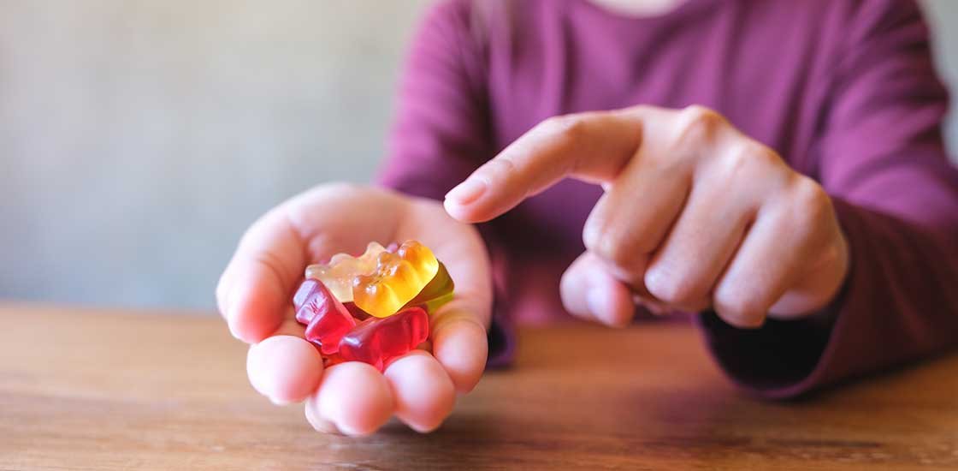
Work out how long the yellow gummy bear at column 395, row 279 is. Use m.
Approx. 0.026m
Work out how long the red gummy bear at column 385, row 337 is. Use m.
Approx. 0.025m
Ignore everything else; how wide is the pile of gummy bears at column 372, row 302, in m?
Approx. 0.043m
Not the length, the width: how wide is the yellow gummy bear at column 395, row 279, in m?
Approx. 0.016m
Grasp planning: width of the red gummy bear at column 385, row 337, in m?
Approx. 0.012m
